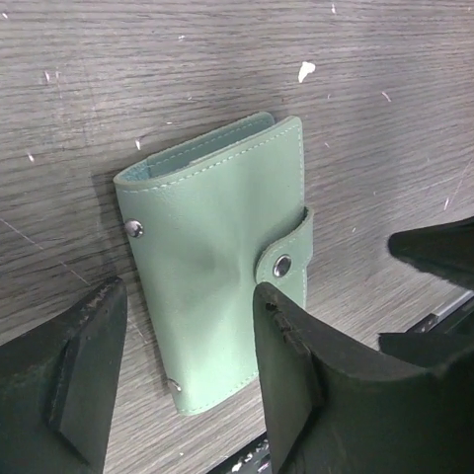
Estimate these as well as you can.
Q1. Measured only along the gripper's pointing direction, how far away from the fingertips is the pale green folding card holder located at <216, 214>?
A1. 1.5 cm

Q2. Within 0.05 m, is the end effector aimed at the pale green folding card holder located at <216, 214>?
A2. yep

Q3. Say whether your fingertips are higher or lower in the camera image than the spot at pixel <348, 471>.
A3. higher

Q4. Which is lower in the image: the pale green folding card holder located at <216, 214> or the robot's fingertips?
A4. the robot's fingertips

